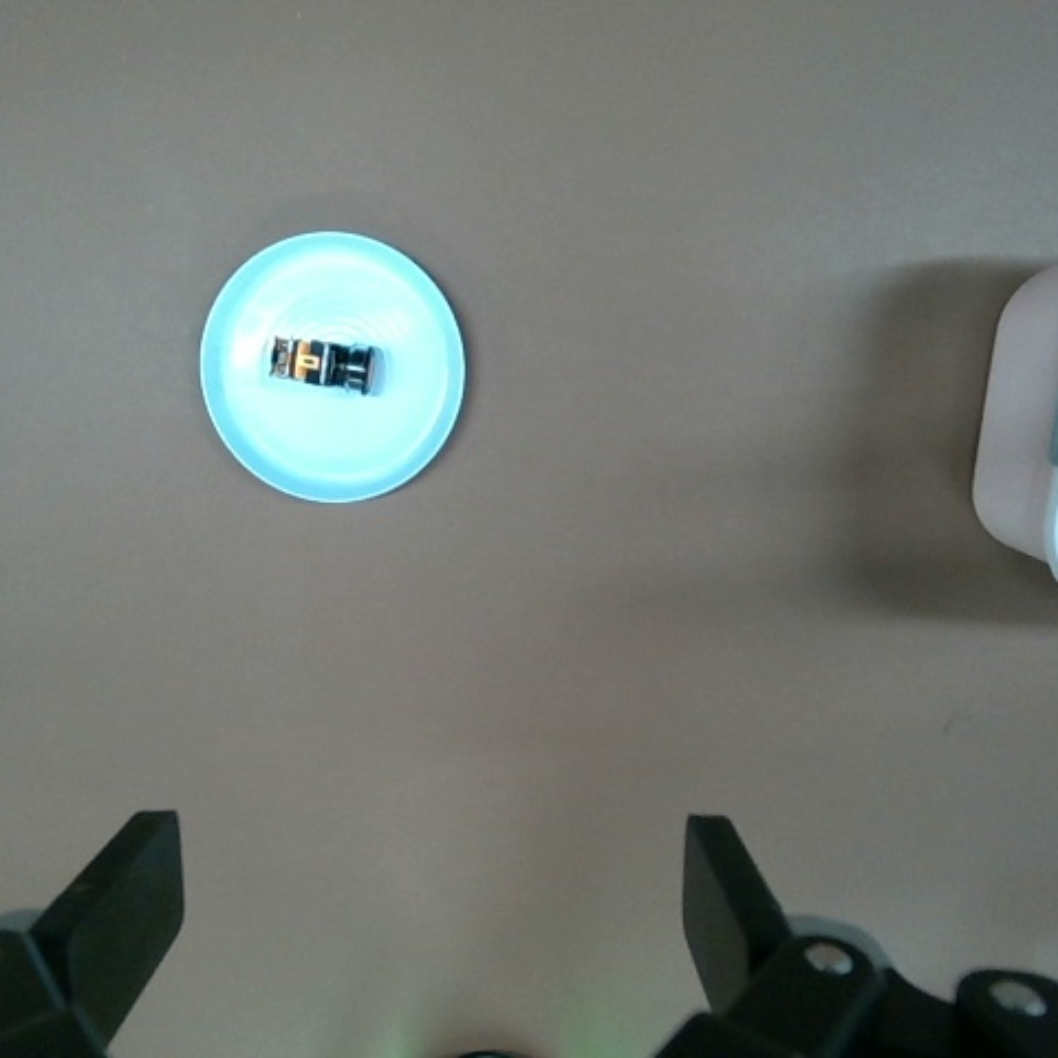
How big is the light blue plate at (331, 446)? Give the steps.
True size ≈ 18.5 cm
Opposite edges: (332, 232), (332, 501)
Size in the image = 501 - 232 = 269 px
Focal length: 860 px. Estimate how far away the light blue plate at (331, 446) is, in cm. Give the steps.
Distance = focal length × true size / size in the image = 860 × 18.5 / 269 = 59.1 cm
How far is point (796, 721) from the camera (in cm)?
64.9
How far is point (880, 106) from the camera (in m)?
0.569
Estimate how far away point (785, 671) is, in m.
0.642
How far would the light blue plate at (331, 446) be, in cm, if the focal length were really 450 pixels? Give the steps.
Distance = focal length × true size / size in the image = 450 × 18.5 / 269 = 30.9 cm
